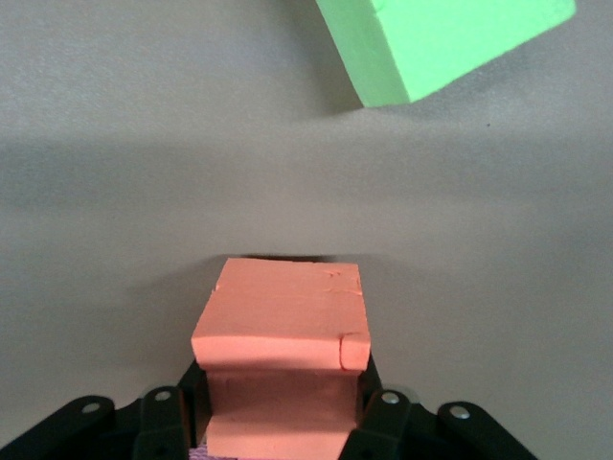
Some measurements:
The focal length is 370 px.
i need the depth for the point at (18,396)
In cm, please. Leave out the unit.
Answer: 19.7
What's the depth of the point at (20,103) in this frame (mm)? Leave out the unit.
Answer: 158
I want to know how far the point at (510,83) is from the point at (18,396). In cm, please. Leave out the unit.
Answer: 29.9
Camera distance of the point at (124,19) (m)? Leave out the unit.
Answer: 0.153
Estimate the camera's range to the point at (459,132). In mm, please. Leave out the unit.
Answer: 183
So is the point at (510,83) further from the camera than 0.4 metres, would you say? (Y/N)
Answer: N.
